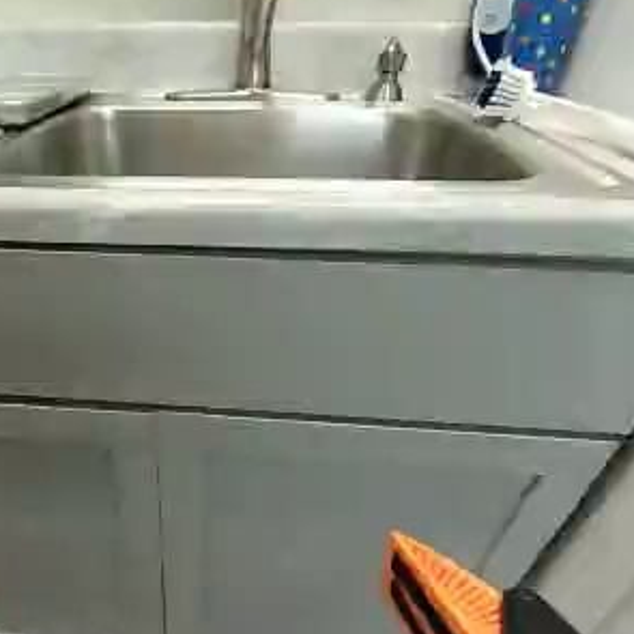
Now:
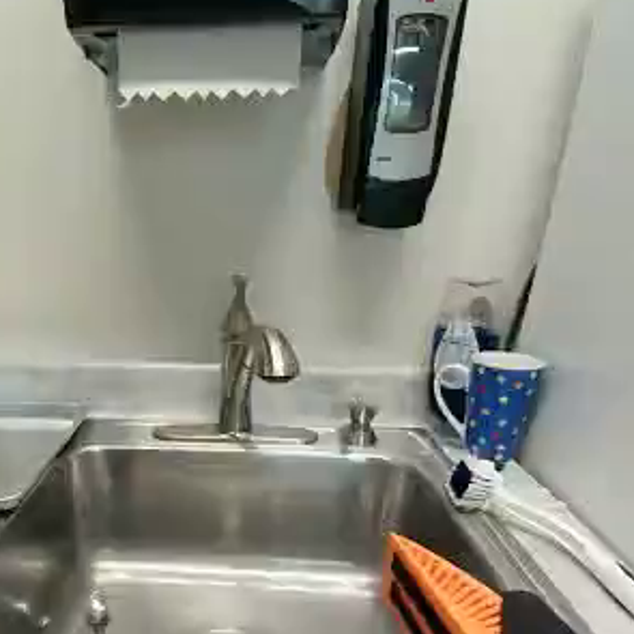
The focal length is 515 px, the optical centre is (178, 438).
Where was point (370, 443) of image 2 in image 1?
[397, 100]
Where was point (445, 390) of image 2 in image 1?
[485, 36]
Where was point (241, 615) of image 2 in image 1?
hidden
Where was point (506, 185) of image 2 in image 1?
out of view
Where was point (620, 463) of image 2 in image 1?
out of view
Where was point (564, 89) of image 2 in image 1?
out of view
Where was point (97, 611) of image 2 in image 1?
hidden
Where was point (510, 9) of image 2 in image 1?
out of view
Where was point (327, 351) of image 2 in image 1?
[358, 2]
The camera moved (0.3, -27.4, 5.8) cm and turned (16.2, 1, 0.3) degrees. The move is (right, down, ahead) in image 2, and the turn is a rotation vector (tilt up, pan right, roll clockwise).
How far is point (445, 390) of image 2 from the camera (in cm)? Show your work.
Same point in image 1: (485, 36)
Lens distortion: too large to triangulate
Depth ~ 78.5 cm
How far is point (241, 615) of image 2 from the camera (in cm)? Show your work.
Same point in image 1: hidden, so can't triangulate
Depth ~ 74.3 cm
